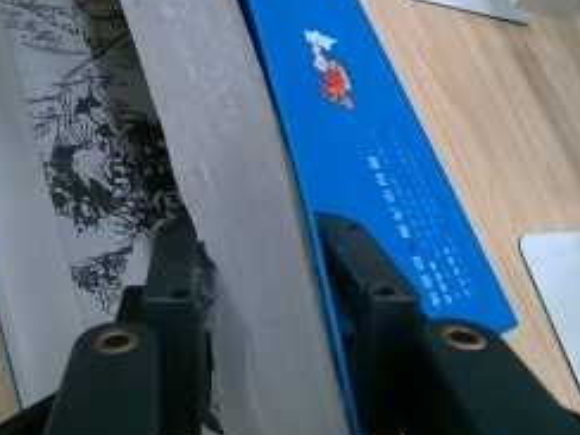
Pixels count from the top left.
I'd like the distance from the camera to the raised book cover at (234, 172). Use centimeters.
8.4 cm
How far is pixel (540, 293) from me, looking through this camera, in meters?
0.271 m
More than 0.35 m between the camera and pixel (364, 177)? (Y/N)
N
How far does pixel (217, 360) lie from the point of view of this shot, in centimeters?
8.3 cm
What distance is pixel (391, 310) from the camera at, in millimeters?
74 mm
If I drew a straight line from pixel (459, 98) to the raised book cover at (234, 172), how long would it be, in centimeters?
25.3 cm
